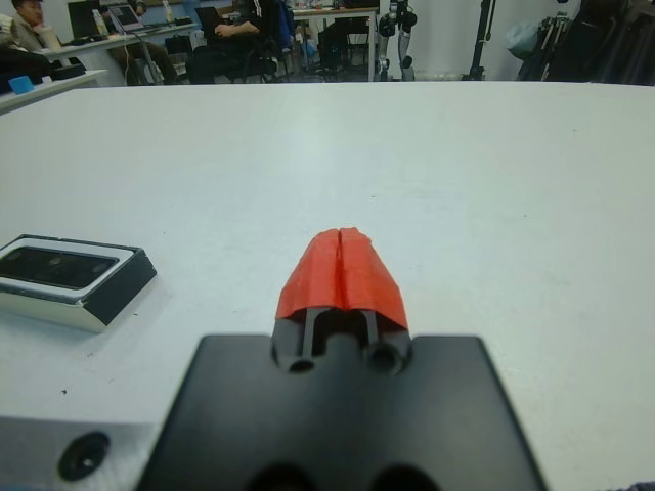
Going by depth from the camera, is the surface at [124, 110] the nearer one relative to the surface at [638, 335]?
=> no
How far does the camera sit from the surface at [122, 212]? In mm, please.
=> 266 mm
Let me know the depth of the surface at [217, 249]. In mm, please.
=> 216 mm
